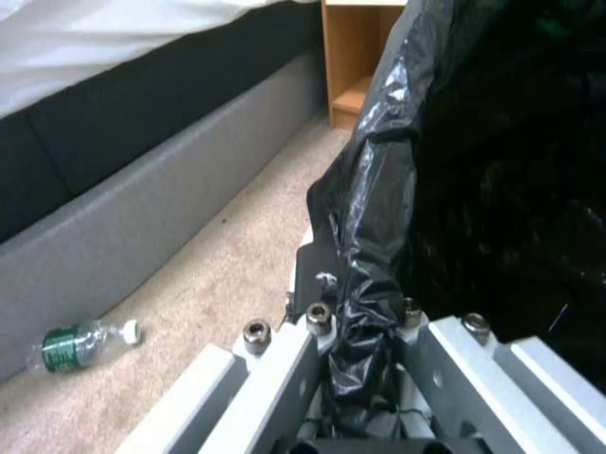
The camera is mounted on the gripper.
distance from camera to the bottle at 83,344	50.8 centimeters
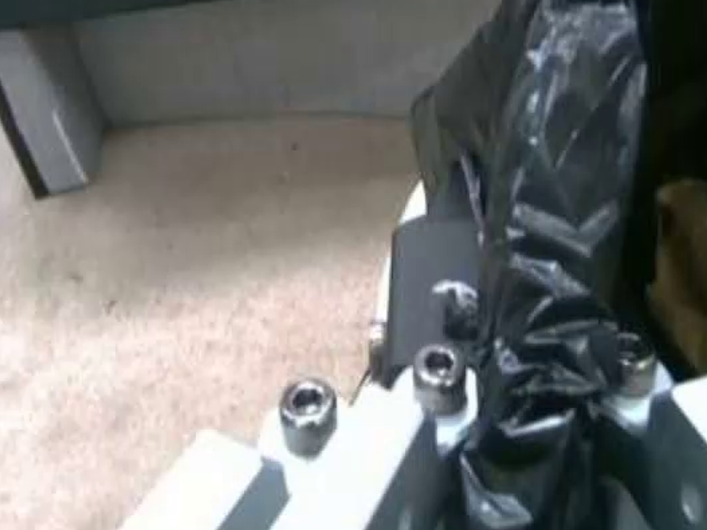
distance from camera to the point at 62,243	73.6 centimeters
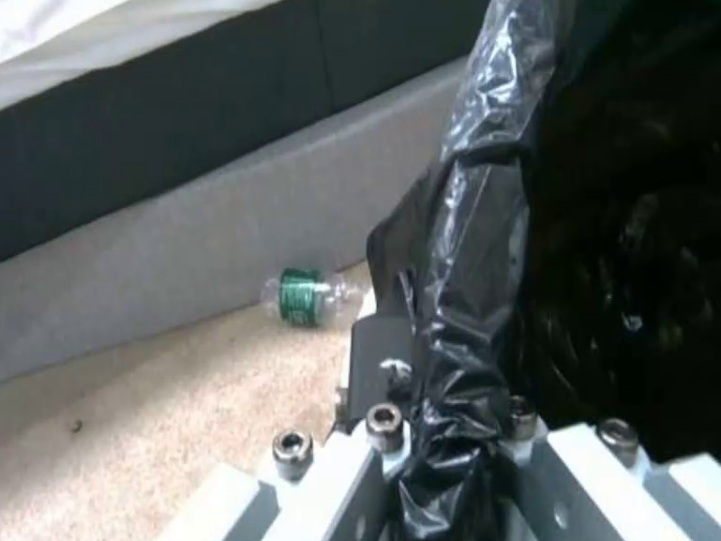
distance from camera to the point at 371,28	59.9 centimeters
